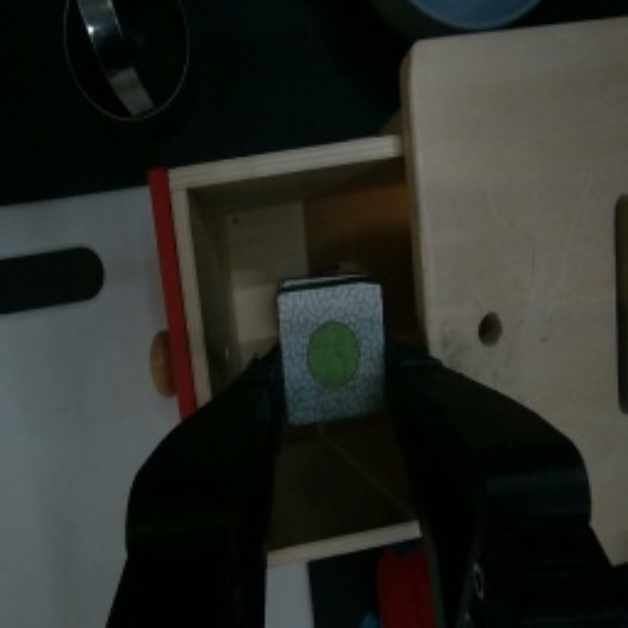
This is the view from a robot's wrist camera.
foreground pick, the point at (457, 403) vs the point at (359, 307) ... the point at (457, 403)
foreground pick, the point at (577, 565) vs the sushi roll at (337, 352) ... the point at (577, 565)
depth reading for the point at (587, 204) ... 13 cm
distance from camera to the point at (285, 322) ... 13 cm
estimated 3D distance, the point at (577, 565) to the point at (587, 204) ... 10 cm
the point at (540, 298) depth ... 13 cm
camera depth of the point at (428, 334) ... 12 cm
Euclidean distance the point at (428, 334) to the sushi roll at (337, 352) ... 3 cm
